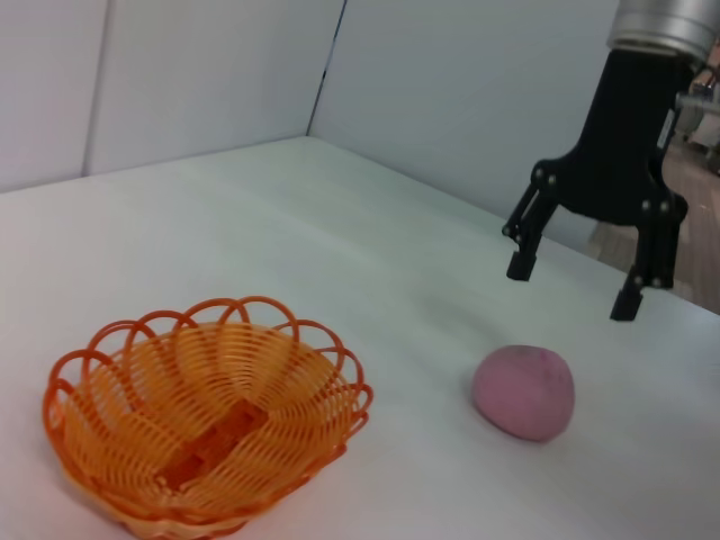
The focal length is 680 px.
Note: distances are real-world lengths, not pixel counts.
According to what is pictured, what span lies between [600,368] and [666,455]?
9.9cm

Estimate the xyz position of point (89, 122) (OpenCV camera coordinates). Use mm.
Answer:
(-212, -122, 557)

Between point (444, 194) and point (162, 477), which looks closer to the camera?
point (162, 477)

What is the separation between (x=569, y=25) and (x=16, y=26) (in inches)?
22.71

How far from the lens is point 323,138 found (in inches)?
36.24

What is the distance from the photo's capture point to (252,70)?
73.7 centimetres

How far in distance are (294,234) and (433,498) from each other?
0.304 meters

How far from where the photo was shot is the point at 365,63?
0.873 m

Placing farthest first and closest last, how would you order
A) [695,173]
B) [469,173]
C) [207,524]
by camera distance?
1. [695,173]
2. [469,173]
3. [207,524]

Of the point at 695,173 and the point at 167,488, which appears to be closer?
the point at 167,488

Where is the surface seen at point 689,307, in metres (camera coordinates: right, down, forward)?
(0.368, 0.038, 0.758)

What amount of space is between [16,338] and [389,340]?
0.785ft

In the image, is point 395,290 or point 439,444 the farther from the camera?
point 395,290

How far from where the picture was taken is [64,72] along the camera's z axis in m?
0.514

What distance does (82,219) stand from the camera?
508mm

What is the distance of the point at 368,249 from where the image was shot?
62.8cm

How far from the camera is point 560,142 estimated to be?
0.818 metres

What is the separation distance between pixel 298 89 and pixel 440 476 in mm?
589

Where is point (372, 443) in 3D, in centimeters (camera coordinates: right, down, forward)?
(1.1, 9.5, 38.3)

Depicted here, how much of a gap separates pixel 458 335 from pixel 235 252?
0.186 meters

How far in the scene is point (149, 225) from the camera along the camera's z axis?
53.4 cm

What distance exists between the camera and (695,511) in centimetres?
42.3

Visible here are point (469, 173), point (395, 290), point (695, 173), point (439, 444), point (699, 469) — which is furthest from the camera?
point (695, 173)
